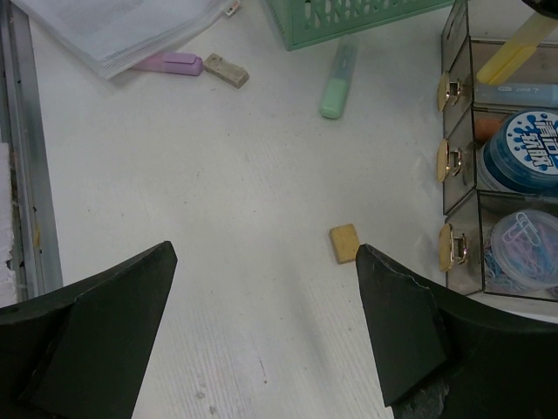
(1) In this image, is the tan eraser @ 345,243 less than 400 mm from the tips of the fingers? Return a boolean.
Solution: True
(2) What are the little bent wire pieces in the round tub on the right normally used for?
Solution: Holding sheets of paper together
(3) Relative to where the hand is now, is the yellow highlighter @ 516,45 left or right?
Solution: Right.
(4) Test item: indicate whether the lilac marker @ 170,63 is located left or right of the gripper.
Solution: Left.
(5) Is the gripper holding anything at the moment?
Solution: No, its jaws are open and it isn't holding anything.
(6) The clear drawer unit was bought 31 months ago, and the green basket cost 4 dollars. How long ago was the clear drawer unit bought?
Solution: The clear drawer unit was bought 31 months ago.
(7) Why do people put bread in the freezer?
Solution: Freezing bread keeps it from going mouldy or stale so quickly.
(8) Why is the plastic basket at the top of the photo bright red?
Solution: The basket isn't red; it's green.
